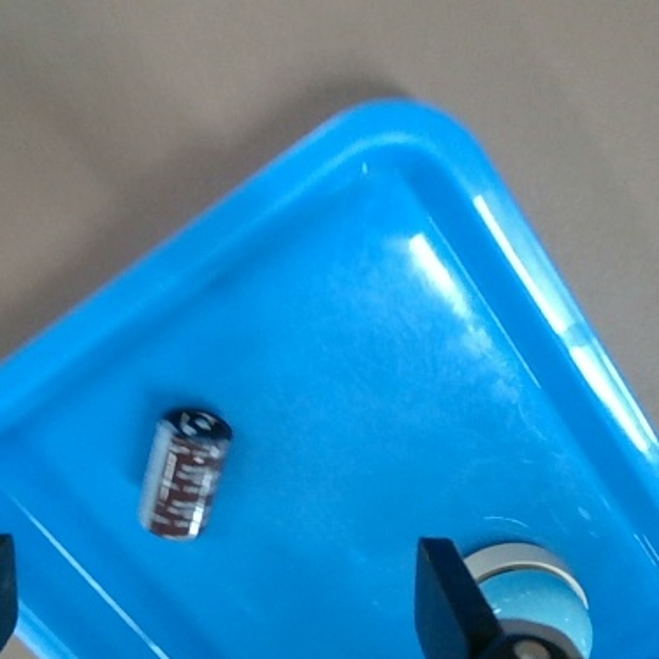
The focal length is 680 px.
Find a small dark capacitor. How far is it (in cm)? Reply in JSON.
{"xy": [188, 473], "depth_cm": 26.3}
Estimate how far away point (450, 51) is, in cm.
24.4
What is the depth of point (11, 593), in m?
0.150
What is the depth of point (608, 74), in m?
0.246
